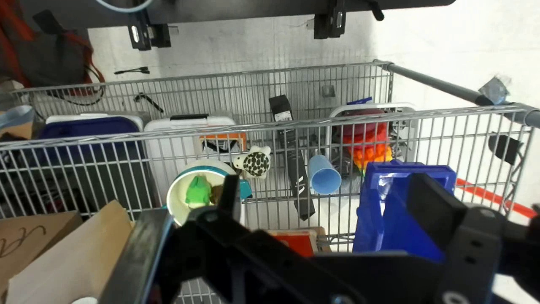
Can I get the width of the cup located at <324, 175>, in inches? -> Best guess: 2.0 in.
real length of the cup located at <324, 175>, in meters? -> Around 0.076 m long.
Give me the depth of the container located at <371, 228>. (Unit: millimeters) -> Looks like 500 mm.
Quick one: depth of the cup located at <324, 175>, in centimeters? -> Depth: 53.6 cm.
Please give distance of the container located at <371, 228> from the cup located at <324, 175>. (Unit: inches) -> Straight line: 4.5 in.
